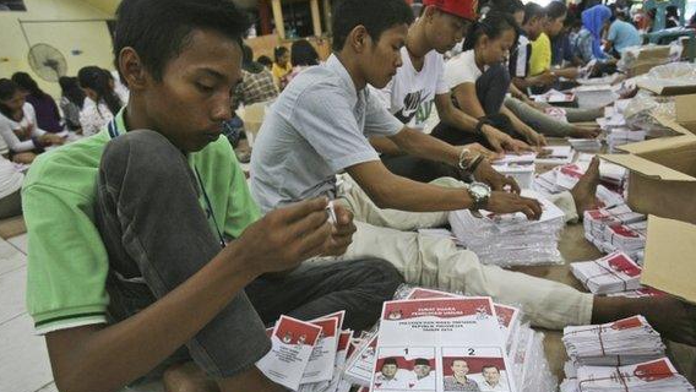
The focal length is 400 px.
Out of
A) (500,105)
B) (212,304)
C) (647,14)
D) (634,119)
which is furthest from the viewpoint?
(647,14)

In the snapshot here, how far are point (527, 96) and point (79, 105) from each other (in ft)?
17.7

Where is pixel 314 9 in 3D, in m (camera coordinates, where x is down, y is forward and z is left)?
(-5.66, 12.18, 1.01)

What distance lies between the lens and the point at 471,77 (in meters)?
2.68

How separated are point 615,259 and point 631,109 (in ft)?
3.84

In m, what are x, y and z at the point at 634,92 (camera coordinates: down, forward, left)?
(-0.77, 2.94, -2.11)

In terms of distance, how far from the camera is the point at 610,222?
62.2 inches

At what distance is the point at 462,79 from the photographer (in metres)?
2.67

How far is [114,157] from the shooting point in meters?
0.67

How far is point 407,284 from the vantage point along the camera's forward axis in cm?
142

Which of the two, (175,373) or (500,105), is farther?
(500,105)

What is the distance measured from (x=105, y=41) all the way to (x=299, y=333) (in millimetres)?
10736

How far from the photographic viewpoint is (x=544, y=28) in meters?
4.88

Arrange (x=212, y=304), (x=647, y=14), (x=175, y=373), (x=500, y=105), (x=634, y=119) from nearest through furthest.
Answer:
(x=212, y=304), (x=175, y=373), (x=634, y=119), (x=500, y=105), (x=647, y=14)

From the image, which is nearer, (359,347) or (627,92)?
(359,347)

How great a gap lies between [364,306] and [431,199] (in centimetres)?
41

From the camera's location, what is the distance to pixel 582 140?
9.08 feet

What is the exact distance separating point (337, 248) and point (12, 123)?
4.76 m

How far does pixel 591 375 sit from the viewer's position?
0.93 meters

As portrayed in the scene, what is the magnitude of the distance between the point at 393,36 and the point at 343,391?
1.09 m

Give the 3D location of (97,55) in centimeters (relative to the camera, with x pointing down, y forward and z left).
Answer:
(-320, 926, 571)

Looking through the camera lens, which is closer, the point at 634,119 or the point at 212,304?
the point at 212,304

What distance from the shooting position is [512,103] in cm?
325
